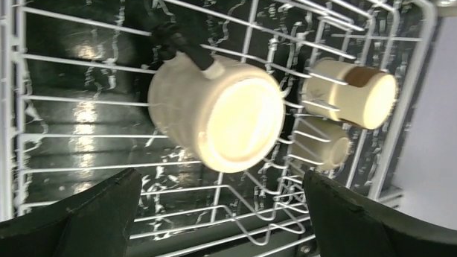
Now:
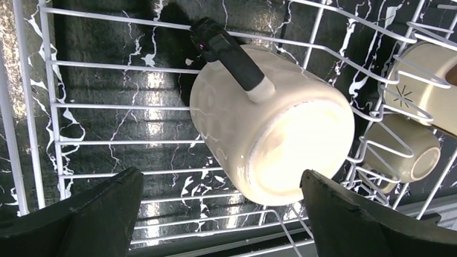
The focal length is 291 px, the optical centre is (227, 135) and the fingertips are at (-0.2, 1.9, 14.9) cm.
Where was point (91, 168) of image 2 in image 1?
[50, 167]
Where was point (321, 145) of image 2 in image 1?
[260, 117]
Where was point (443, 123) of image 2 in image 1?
[348, 115]
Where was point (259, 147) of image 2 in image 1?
[215, 114]
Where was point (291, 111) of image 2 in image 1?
[237, 85]
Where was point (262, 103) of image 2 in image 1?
[215, 79]
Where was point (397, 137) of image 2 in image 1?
[317, 129]
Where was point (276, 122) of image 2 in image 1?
[226, 93]
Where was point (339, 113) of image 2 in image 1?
[272, 90]
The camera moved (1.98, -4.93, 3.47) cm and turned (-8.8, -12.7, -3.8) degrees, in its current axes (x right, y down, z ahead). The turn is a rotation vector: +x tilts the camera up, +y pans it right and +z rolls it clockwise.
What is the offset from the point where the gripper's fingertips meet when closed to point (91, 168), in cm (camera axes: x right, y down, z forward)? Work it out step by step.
Match in image 1: (50, 167)
Lens distortion: small
With the camera's turn undone = (50, 167) rotated by (8.8, 12.7, 3.8) degrees = (129, 112)
Parallax in y = 112 - 168 = -56 px
Pixels from centre = 112 - 135 = -23 px
Depth = (focal length * move down - pixels from centre * move ahead) / parallax = (291 * (-4.93) - (-23) * 3.47) / (-56) = (-1434.63 - (-79.81)) / (-56) = -1354.82 / (-56) = 24.2 cm
Right of the camera = (x - centre x) * depth / focal length = (91 - 227) * 24.2 / 291 = -11.3 cm
Down from the camera = (y - centre y) * depth / focal length = (168 - 135) * 24.2 / 291 = 2.7 cm
From the fingertips = (right, down, depth) - fingertips = (-11.3, 2.7, 24.2) - (-0.2, 1.9, 14.9) = (-11.1, 0.8, 9.3) cm
Would the fingertips close on that exact spot? no
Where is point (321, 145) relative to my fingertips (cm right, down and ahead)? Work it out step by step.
Match in image 1: (260, 117)
Lens distortion: small
With the camera's turn undone = (260, 117) rotated by (8.8, 12.7, 3.8) degrees = (333, 74)
Parallax in y = 74 - 145 = -71 px
Pixels from centre = 74 - 135 = -61 px
Depth = (focal length * move down - pixels from centre * move ahead) / parallax = (291 * (-4.93) - (-61) * 3.47) / (-71) = (-1434.63 - (-211.67)) / (-71) = -1222.96 / (-71) = 17.2 cm
Right of the camera = (x - centre x) * depth / focal length = (321 - 227) * 17.2 / 291 = 5.6 cm
Down from the camera = (y - centre y) * depth / focal length = (145 - 135) * 17.2 / 291 = 0.6 cm
From the fingertips = (right, down, depth) - fingertips = (5.6, 0.6, 17.2) - (-0.2, 1.9, 14.9) = (5.8, -1.3, 2.3) cm
Would the fingertips close on that exact spot? no
